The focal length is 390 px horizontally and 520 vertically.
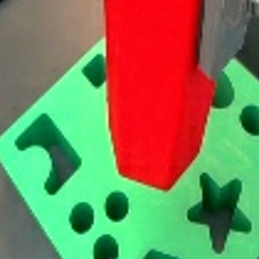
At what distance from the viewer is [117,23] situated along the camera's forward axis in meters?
0.132

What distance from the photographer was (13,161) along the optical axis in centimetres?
37.7

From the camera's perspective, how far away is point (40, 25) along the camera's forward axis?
0.507 metres

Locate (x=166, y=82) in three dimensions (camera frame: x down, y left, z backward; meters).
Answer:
(-0.013, -0.014, -0.141)

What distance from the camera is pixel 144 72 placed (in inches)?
5.57

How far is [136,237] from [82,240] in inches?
1.86

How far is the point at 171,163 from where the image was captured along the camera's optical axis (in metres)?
0.170

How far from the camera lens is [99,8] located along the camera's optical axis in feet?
1.693

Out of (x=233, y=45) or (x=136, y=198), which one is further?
(x=136, y=198)

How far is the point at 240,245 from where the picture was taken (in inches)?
13.22

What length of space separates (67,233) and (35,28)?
0.242 m

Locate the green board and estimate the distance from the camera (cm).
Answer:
[181,228], 34.4 cm

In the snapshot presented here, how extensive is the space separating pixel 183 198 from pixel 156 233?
0.115 ft

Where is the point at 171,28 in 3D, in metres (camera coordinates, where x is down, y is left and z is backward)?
(-0.025, -0.014, -0.126)

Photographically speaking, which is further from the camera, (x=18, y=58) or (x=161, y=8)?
(x=18, y=58)

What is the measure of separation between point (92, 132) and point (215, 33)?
275 mm

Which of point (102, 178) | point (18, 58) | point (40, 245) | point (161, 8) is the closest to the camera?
point (161, 8)

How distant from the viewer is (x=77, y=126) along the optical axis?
38.8 cm
